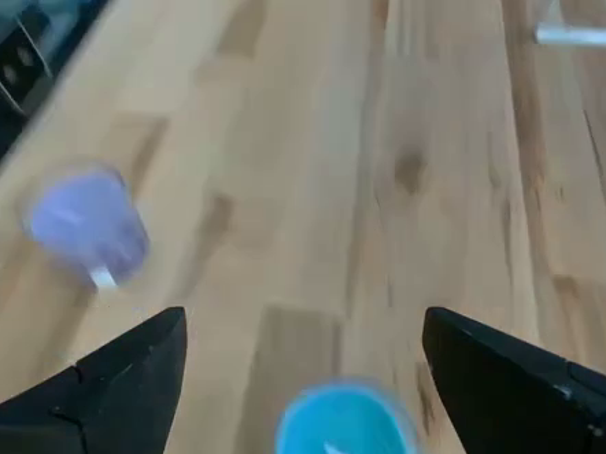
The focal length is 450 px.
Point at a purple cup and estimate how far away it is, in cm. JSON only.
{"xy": [85, 220], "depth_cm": 21.3}
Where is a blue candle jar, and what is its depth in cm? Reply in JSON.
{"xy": [347, 453], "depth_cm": 15.5}
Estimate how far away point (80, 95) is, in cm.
31.3
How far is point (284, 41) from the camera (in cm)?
33.4
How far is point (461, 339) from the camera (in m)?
0.089
